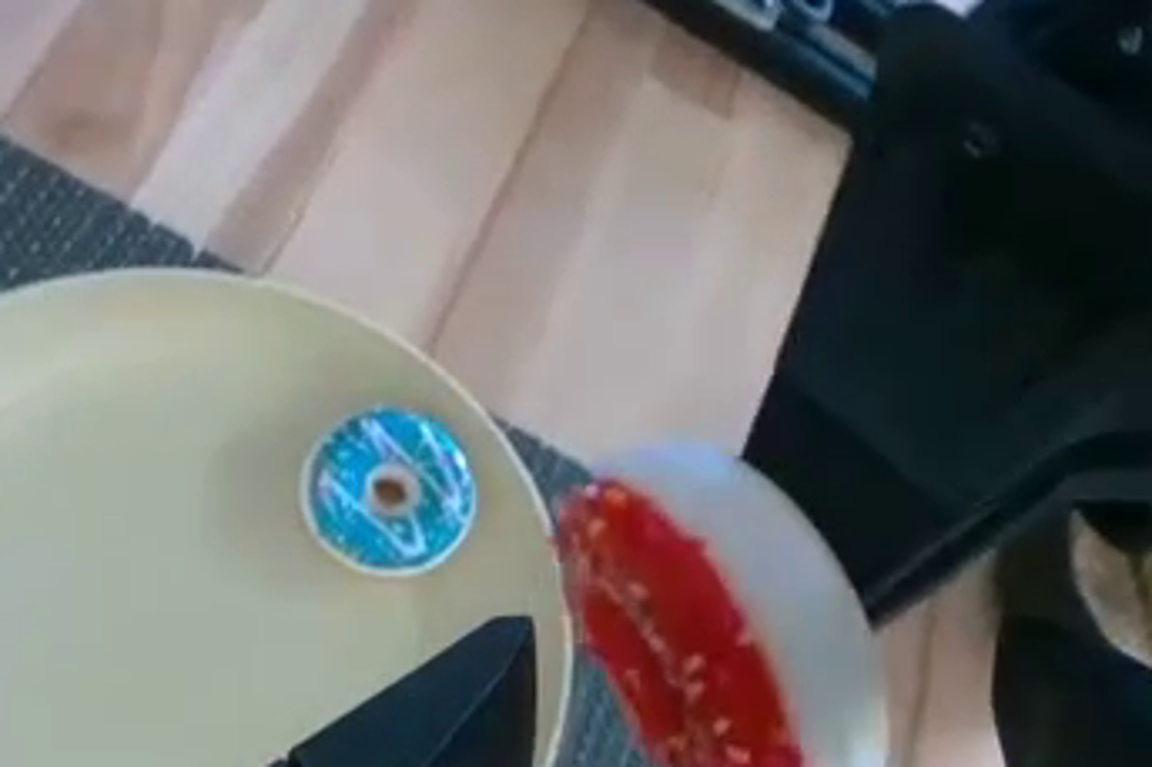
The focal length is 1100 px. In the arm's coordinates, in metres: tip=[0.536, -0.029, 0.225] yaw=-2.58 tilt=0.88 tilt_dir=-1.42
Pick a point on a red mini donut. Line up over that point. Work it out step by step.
Red mini donut: pixel (688, 691)
Spot straight below the gripper: (754, 700)
Gap right in the picture ≈ -0.003 m
Gap up in the picture ≈ 0.002 m
Picture right, in the arm's axes = (cos(yaw), sin(yaw)) = (cos(-2.58), sin(-2.58)) = (-0.846, -0.533)
Picture up, in the arm's axes = (-sin(yaw), cos(yaw)) = (0.533, -0.846)
Move = gap right × picture right + gap up × picture up = -0.003 × (-0.846, -0.533) + 0.002 × (0.533, -0.846) = (0.004, 0.000) m
Target = tip + move = (0.536, -0.029) + (0.004, 0.000) = (0.540, -0.029) m
Distance to move = √(0.004² + 0.000²) = 0.004 m
Already lined up (within 0.02 m)? 0.004 < 0.02, so yes
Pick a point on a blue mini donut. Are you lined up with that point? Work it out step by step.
Blue mini donut: pixel (393, 490)
Spot straight below the gripper: (754, 700)
Gap right in the picture ≈ -0.010 m
Gap up in the picture ≈ 0.101 m
Picture right, in the arm's axes = (cos(yaw), sin(yaw)) = (cos(-2.58), sin(-2.58)) = (-0.846, -0.533)
Picture up, in the arm's axes = (-sin(yaw), cos(yaw)) = (0.533, -0.846)
Move = gap right × picture right + gap up × picture up = -0.010 × (-0.846, -0.533) + 0.101 × (0.533, -0.846) = (0.062, -0.080) m
Target = tip + move = (0.536, -0.029) + (0.062, -0.080) = (0.598, -0.109) m
Distance to move = √(0.062² + (-0.080)²) = 0.101 m
Lined up (within 0.02 m)? 0.101 ≥ 0.02, so no
